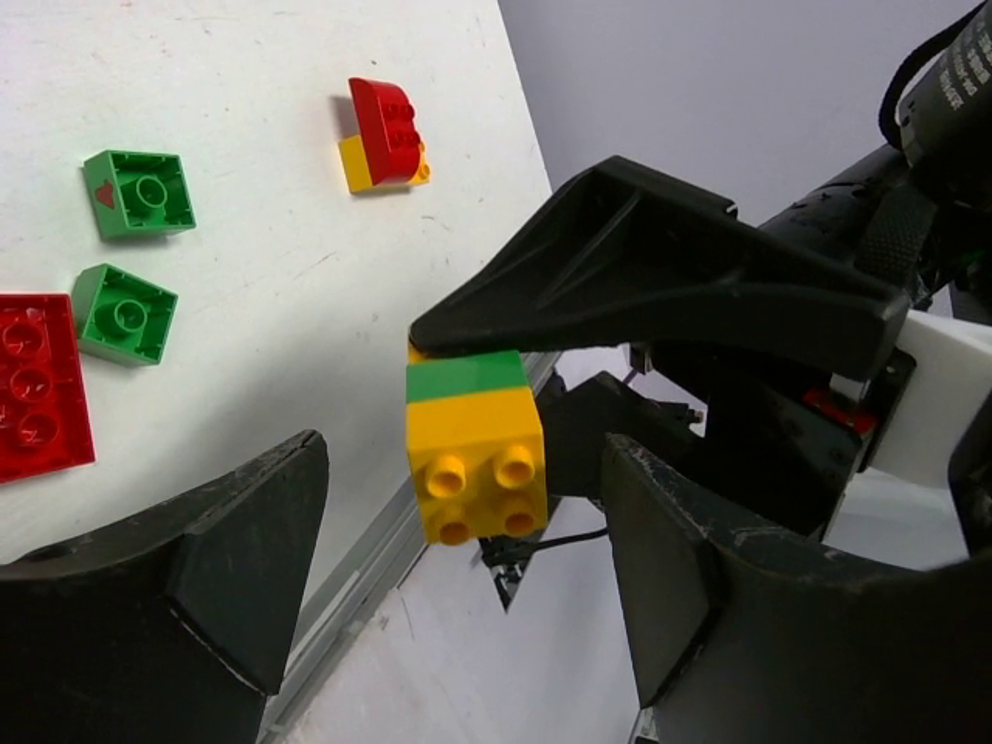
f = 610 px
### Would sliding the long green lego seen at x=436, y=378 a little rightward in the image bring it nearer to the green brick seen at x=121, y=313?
No

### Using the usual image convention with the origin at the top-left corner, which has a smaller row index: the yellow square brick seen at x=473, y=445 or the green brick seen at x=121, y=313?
The green brick

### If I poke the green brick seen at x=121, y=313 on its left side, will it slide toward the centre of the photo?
Yes

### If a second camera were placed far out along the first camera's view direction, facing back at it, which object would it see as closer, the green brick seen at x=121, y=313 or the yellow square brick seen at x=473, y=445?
The green brick

